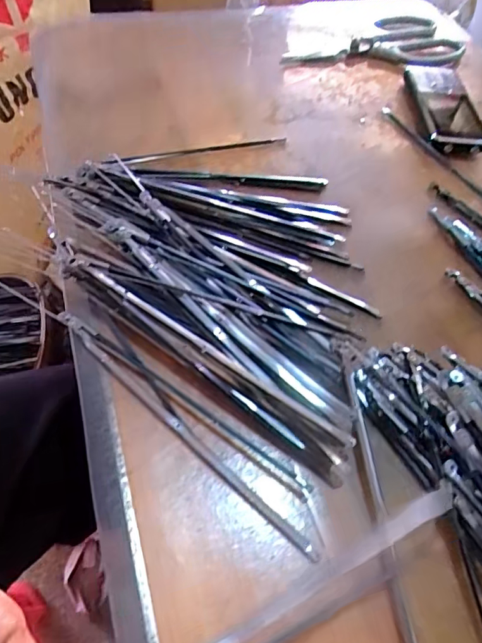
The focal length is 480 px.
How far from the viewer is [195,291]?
28.2 cm

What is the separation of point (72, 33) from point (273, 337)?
15.26 inches

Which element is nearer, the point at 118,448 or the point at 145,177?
the point at 118,448

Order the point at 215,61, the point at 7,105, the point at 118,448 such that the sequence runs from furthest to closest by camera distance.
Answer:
the point at 7,105 → the point at 215,61 → the point at 118,448

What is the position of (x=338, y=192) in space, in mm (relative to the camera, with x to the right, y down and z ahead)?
(77, -102, 379)

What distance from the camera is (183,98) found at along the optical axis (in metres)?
0.503

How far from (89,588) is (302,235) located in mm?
674

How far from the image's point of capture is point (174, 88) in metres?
0.495

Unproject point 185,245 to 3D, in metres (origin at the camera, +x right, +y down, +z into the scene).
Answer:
(-0.036, -0.048, 0.308)

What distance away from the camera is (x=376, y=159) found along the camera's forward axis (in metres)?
0.410

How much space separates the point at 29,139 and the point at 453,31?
24.75 inches

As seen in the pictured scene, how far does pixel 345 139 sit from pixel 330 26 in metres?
0.252

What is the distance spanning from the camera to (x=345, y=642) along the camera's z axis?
20.5 cm

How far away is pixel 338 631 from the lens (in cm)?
20.7

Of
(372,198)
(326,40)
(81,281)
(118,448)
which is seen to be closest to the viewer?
(118,448)

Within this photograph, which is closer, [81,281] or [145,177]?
[81,281]

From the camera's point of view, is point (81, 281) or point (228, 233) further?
point (228, 233)

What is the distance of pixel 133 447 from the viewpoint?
250 mm

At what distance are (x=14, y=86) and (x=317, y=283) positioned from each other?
0.620 m

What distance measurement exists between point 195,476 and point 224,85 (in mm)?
439

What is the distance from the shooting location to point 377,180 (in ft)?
1.280

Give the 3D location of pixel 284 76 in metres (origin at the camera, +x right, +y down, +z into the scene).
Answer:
(0.044, -0.244, 0.480)

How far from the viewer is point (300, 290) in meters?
0.312
